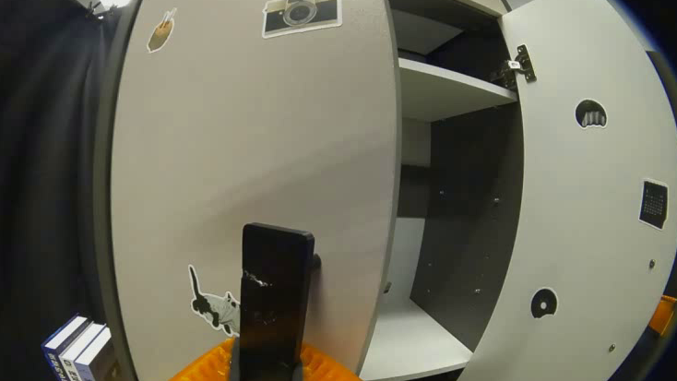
**Now determine: the surface at (10,167) or the surface at (251,309), which is farther from the camera?**
The surface at (10,167).

**Can you tell how far the surface at (250,115) is from the camera?**
About 124mm.

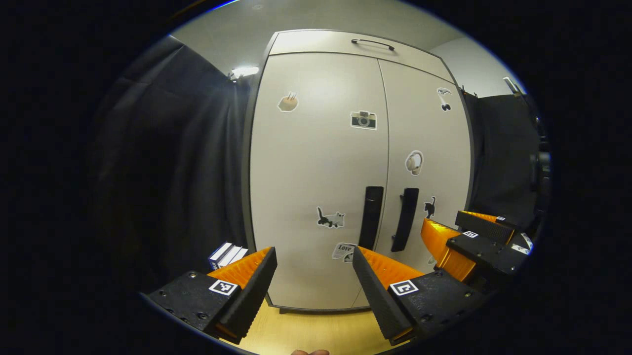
**Can you tell how far the surface at (425,163) is from the camera?**
About 254mm.

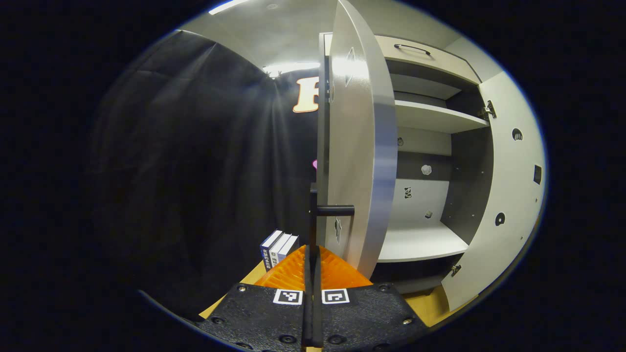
**Can you tell how far the shoe cabinet @ (430,117) is from the camera?**
About 285mm.

